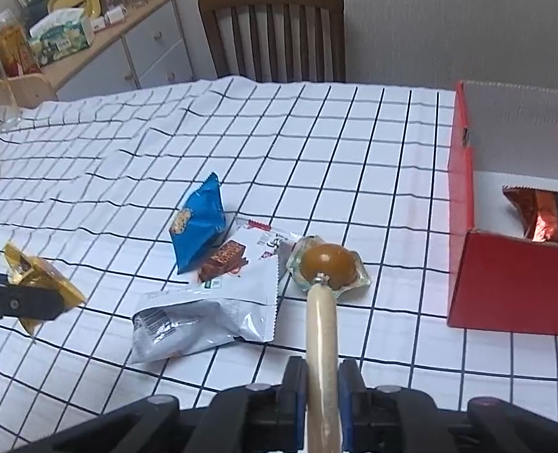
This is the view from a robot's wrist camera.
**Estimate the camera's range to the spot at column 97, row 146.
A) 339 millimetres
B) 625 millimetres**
B)

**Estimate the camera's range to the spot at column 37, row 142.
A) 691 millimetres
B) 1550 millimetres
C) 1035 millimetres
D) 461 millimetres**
A)

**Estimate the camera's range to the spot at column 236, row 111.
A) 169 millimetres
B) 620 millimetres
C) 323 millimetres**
B)

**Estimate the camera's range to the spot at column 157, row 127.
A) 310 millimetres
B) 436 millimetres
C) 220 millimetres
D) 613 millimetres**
D)

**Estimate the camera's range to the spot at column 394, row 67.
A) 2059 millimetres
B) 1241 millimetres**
B)

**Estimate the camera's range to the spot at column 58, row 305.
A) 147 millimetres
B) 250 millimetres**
B)

